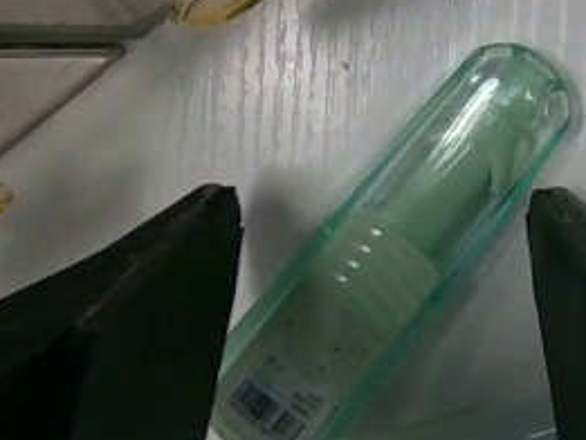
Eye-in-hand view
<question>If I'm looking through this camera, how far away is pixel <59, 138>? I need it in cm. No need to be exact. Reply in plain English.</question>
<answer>The z-distance from the camera to pixel <59, 138> is 17 cm.</answer>
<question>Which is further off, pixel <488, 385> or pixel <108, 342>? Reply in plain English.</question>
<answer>Of the two, pixel <488, 385> and pixel <108, 342>, the farther is pixel <488, 385>.</answer>
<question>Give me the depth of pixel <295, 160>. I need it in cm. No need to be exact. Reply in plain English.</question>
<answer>The picture puts pixel <295, 160> at a depth of 16 cm.</answer>
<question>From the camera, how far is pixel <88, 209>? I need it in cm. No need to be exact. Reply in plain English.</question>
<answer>In camera coordinates, pixel <88, 209> has a depth of 17 cm.</answer>
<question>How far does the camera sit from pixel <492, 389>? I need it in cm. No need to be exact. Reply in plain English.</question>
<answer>Relative to the camera, pixel <492, 389> sits at a depth of 16 cm.</answer>
